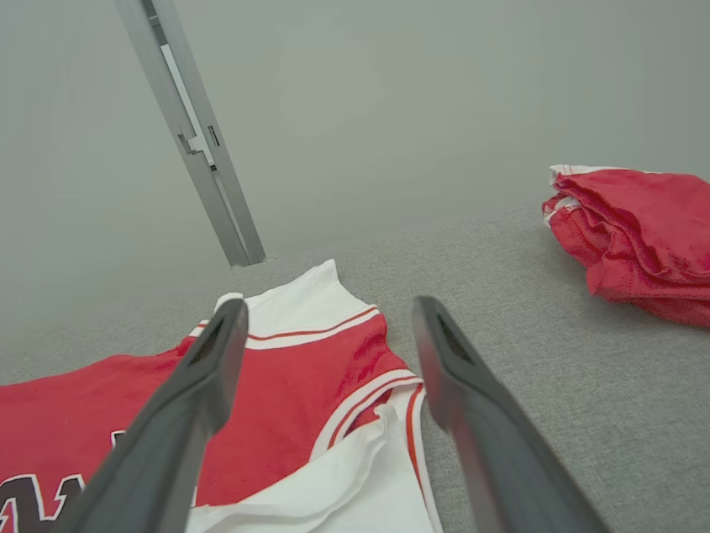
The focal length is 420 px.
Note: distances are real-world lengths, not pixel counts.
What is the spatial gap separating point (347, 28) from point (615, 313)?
0.57 meters

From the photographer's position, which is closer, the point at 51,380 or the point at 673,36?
the point at 51,380

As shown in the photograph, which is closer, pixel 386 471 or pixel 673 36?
pixel 386 471

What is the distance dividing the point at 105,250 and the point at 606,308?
2.734 ft

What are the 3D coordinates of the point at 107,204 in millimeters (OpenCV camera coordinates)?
(-470, -118, 745)

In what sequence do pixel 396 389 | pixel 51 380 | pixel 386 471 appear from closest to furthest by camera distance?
pixel 386 471 < pixel 396 389 < pixel 51 380

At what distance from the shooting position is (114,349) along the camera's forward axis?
0.38 metres

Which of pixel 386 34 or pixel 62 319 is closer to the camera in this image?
pixel 62 319

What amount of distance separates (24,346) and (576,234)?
0.56m

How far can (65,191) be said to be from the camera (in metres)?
0.73

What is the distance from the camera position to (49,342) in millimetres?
428

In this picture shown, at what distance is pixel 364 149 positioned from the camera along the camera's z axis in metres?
0.74

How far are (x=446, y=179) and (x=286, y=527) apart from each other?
676mm

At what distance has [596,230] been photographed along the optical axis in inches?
11.89

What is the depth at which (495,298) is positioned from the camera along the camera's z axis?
0.33 m

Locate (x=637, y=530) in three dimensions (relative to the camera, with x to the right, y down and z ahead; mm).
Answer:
(120, 113, 181)

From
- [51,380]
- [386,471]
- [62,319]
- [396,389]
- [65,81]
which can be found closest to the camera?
[386,471]

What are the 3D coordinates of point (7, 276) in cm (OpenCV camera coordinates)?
(-73.0, 2.0, 79.3)

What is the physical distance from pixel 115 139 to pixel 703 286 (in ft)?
2.62

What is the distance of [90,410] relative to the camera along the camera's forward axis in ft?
0.99

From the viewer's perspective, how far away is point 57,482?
249 mm

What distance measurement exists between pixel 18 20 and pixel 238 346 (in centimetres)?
82.6

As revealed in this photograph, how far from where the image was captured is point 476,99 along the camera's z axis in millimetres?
714
